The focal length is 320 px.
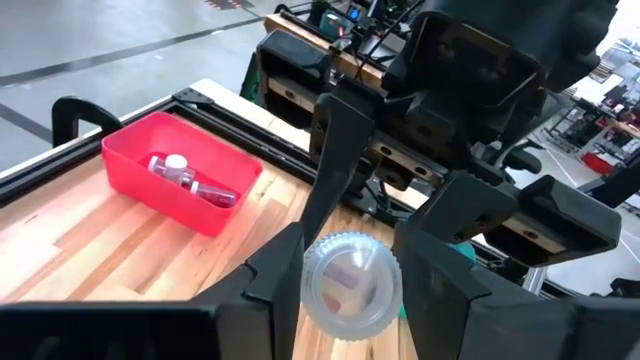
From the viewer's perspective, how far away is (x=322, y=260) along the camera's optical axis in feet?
0.299

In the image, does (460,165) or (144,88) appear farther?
(144,88)

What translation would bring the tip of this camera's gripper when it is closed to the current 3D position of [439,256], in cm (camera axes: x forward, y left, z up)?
(-3.0, -1.9, 0.1)

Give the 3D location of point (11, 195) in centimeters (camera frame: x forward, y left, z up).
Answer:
(36.6, 35.4, -1.5)

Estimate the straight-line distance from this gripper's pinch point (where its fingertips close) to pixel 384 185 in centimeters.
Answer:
58.0

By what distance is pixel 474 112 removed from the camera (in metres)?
0.158

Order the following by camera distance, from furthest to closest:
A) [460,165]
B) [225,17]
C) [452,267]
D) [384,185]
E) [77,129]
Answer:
[225,17]
[384,185]
[77,129]
[460,165]
[452,267]

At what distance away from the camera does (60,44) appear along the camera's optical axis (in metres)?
2.170

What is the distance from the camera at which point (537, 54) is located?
130 mm

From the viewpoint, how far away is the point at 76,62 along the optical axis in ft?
6.880

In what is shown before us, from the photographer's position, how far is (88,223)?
0.387 meters

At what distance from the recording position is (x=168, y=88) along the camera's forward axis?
2.305 meters

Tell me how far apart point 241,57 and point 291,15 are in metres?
1.753

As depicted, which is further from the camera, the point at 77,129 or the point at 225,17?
the point at 225,17

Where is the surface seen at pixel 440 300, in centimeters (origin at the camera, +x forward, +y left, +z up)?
(7.2, -2.6, -2.6)

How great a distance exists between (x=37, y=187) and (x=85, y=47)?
8.129 feet

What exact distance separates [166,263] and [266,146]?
0.317 m

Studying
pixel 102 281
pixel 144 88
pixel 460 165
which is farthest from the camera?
pixel 144 88

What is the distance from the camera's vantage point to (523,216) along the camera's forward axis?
16.7cm

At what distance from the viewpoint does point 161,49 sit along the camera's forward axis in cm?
268.9

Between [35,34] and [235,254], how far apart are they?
2.683 metres

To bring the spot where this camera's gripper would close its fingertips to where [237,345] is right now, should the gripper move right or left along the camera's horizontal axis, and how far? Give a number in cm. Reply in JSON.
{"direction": "left", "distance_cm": 2.1}

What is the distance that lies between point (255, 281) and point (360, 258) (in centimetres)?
3.5

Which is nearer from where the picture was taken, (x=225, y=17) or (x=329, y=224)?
(x=329, y=224)

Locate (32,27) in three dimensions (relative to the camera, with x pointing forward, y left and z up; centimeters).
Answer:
(217.5, 196.3, 105.0)

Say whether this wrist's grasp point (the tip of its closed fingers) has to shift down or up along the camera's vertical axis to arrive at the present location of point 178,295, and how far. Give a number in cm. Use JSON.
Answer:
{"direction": "down", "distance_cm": 11.1}

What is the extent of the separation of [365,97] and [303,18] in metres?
1.784
